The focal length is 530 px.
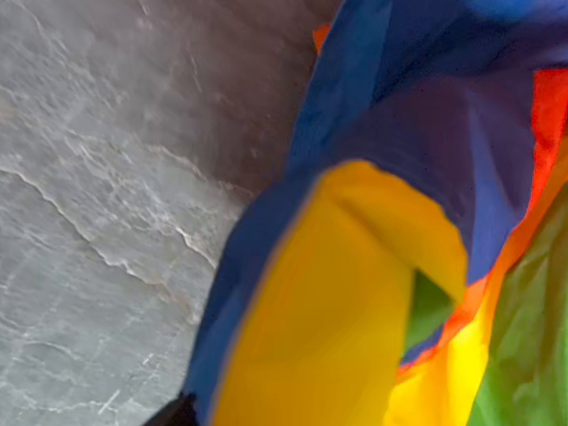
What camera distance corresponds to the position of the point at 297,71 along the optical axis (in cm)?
25.8

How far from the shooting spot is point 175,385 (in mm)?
262

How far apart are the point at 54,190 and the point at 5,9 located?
6.1 cm

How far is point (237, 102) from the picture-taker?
251mm

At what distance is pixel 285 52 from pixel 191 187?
0.069 m

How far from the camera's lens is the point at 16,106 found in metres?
0.225

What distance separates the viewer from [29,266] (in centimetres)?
23.6

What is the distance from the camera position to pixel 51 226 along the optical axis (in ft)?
0.773

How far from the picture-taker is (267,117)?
25.6 cm

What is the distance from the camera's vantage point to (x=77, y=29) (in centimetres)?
22.6

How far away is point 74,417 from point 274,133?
124mm

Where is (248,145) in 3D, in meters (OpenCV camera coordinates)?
(-0.014, -0.029, 0.256)

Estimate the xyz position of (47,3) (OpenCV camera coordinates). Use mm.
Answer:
(-81, -73, 222)

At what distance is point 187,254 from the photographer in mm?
255

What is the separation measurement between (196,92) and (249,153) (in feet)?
0.109

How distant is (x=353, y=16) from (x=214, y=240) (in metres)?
0.109

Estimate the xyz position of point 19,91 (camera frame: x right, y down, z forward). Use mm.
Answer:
(-88, -43, 224)

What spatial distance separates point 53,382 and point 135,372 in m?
0.026
